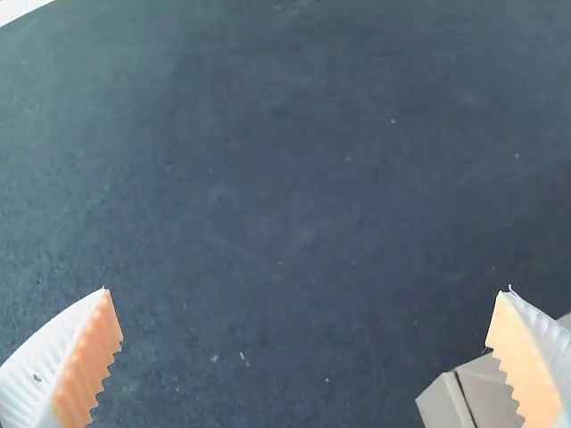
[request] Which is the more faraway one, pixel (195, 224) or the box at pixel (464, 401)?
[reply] Pixel (195, 224) lies farther out.
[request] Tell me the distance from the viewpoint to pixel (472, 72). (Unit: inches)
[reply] Pixel (472, 72) sits about 18.9 in away.
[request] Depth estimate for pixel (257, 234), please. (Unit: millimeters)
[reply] Approximately 383 mm.
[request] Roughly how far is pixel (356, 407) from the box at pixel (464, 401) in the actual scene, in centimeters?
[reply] They're about 9.7 cm apart.
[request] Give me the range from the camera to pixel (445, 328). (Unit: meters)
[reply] Around 0.339 m.
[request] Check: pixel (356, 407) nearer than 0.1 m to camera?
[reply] No.
